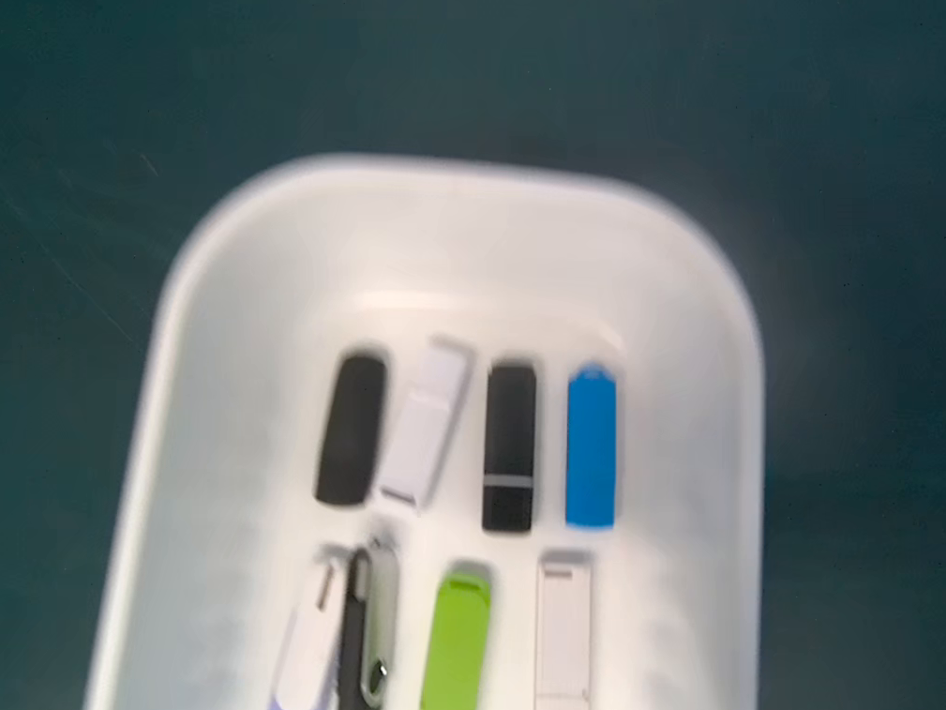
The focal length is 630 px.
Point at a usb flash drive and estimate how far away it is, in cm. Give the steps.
Pixel: (436, 388)
Edges: (397, 500), (451, 344)
Size in pixels = √((451 − 397)² + (500 − 344)²) = 165 px
Real size ≈ 5.7 cm
Distance = focal length × real size / size in pixels = 630 × 5.7 / 165 = 21.8 cm
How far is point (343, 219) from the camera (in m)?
0.204
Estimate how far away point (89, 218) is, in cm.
25.2
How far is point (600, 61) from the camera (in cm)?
26.0
